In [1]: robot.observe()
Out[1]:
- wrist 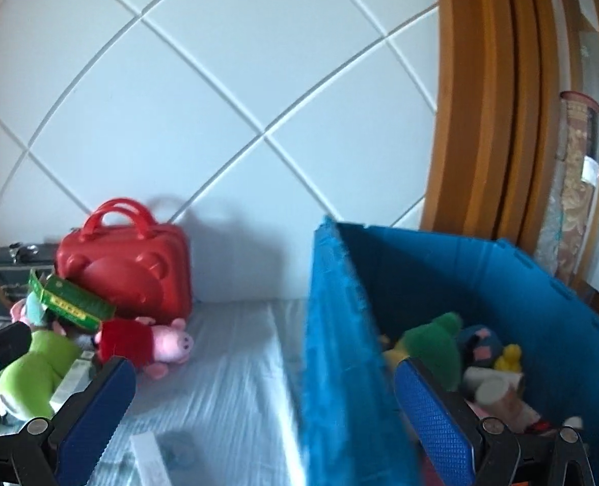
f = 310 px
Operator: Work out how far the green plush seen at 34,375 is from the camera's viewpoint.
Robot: 34.3 centimetres.
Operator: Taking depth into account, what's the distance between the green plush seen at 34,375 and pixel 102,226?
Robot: 35.5 centimetres.
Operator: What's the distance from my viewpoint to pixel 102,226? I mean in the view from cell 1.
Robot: 59.1 centimetres.
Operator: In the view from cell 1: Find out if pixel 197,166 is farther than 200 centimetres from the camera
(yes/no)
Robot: No.
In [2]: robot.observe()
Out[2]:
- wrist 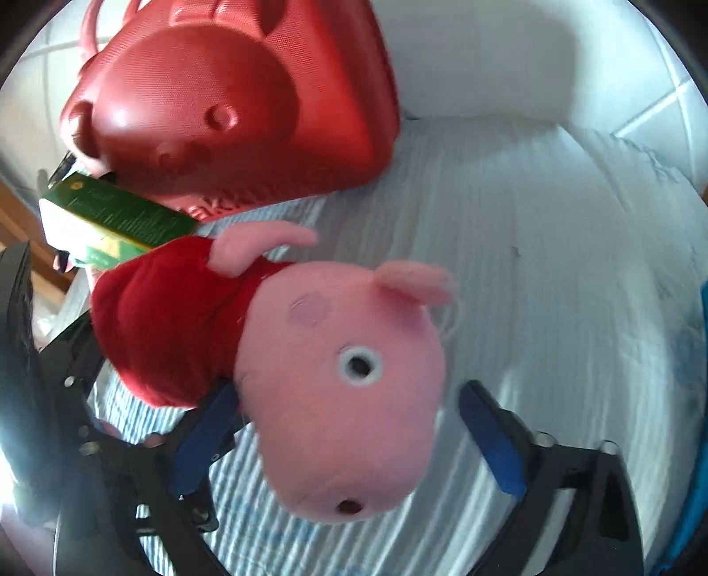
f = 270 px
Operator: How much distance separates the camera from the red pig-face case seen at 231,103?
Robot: 13.8 centimetres.
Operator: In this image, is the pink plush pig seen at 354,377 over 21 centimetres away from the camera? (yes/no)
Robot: No.
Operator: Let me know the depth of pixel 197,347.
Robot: 9.9 centimetres.
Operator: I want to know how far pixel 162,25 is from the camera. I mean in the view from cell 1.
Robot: 53.3 centimetres.
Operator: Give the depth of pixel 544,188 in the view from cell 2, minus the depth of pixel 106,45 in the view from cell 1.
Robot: -35.8 centimetres.
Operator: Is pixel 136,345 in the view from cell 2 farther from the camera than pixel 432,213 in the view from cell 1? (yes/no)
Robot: No.
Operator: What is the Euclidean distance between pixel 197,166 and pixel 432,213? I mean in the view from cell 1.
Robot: 58.7 centimetres.
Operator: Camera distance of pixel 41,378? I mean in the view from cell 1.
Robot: 35.0 centimetres.
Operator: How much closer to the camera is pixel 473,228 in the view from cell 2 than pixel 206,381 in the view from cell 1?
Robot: 37.9 centimetres.
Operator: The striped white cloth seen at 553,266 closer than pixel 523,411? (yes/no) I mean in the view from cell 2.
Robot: No.
